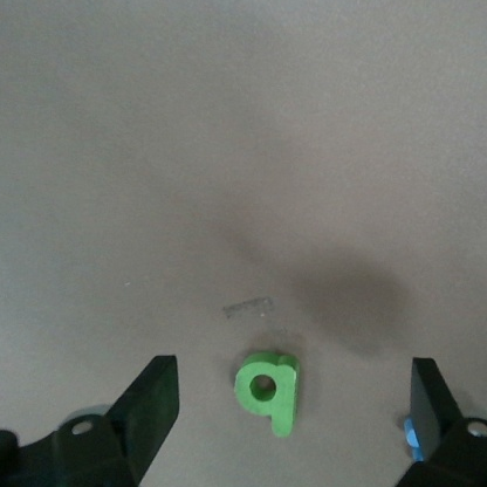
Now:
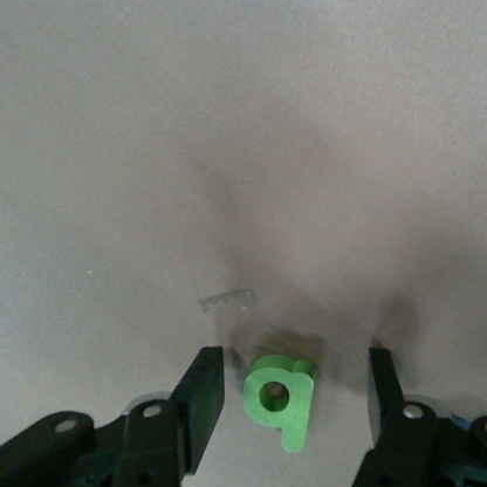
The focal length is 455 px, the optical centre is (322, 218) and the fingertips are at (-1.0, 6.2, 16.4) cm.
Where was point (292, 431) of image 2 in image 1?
[280, 418]
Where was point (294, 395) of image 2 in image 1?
[280, 385]
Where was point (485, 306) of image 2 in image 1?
[469, 311]
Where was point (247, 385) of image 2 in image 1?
[239, 379]
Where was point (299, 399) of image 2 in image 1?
[284, 389]
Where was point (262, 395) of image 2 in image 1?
[253, 387]
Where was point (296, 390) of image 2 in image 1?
[282, 381]
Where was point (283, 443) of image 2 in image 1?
[274, 429]
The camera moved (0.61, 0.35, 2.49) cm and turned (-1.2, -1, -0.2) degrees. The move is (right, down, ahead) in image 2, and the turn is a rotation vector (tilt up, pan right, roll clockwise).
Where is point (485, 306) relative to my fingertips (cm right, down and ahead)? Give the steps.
Same point in image 1: (469, 311)
Lens distortion: small
Corrected for the turn = (469, 311) rotated by (1.2, 1, 0.2) degrees = (477, 302)
Shift in x = 477 − 485 = -8 px, too small to triangulate
Estimated depth ≈ 14.7 cm
Right of the camera = (x − centre x) × depth ÷ focal length = (485 − 322) × 14.7 ÷ 455 = 5.3 cm
Down from the camera = (y − centre y) × depth ÷ focal length = (306 − 218) × 14.7 ÷ 455 = 2.8 cm
Offset = (right, down, depth) − fingertips = (5.3, 2.8, 14.7) − (-1.0, 6.2, 16.4) = (6.3, -3.4, -1.7) cm
Between the fingers? no
